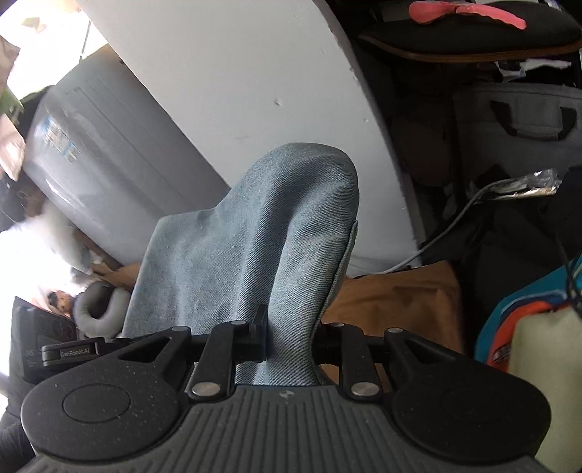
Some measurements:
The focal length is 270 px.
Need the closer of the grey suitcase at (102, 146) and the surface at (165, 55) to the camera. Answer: The surface at (165, 55).
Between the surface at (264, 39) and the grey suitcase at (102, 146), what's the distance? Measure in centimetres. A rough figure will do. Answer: Straight line: 56 cm.
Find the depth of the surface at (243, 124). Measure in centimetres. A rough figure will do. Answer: That's 32 cm.
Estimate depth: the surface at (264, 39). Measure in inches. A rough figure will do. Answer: It's 9 in away.
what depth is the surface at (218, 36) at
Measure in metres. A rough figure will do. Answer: It's 0.23 m away.
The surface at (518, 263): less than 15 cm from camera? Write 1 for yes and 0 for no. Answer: 0
